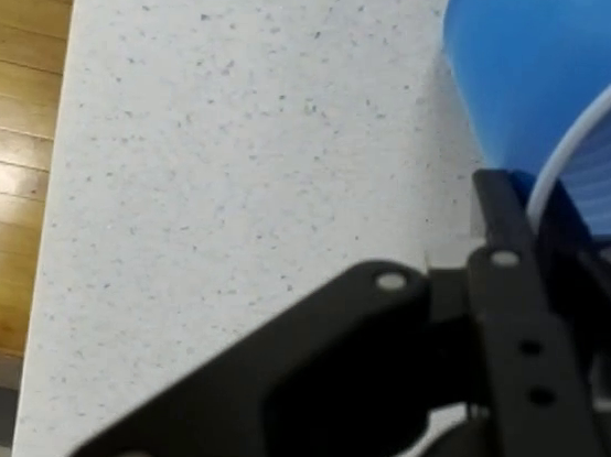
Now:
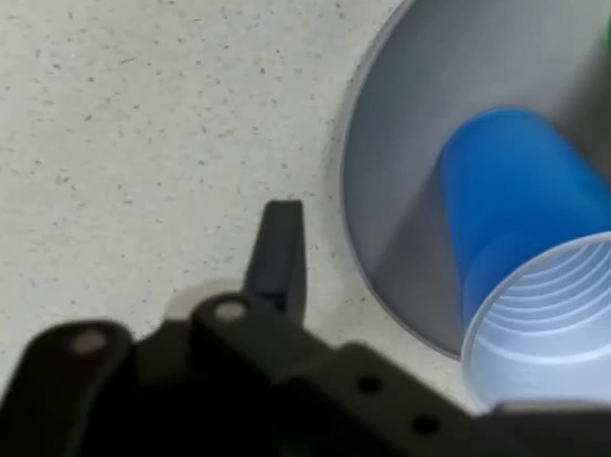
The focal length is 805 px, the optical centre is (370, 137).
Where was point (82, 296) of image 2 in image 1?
[364, 230]
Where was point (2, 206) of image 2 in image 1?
[263, 153]
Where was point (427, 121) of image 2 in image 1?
out of view
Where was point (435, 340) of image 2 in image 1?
out of view
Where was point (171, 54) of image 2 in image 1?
out of view
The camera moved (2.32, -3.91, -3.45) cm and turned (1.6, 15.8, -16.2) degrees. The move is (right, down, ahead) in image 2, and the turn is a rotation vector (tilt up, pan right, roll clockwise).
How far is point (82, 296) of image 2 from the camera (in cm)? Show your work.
In image 1: (364, 230)
Lens distortion: small
Without the rotation = (364, 230) rotated by (-1.6, -15.8, 16.2) degrees = (107, 219)
Shift in y = 219 - 296 = -77 px
Pixels from centre = 219 - 137 = 82 px
Depth = (focal length * move down - pixels from centre * move ahead) / shift = (805 * (-3.91) - 82 * (-3.45)) / (-77) = (-3147.55 - (-282.9)) / (-77) = -2864.65 / (-77) = 37.2 cm
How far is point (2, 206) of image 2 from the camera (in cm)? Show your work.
In image 1: (263, 153)
Lens distortion: small
Without the rotation = (263, 153) rotated by (-1.6, -15.8, 16.2) degrees = (22, 112)
Shift in y = 112 - 206 = -94 px
Pixels from centre = 112 - 137 = -25 px
Depth = (focal length * move down - pixels from centre * move ahead) / shift = (805 * (-3.91) - (-25) * (-3.45)) / (-94) = (-3147.55 - 86.25) / (-94) = -3233.8 / (-94) = 34.4 cm
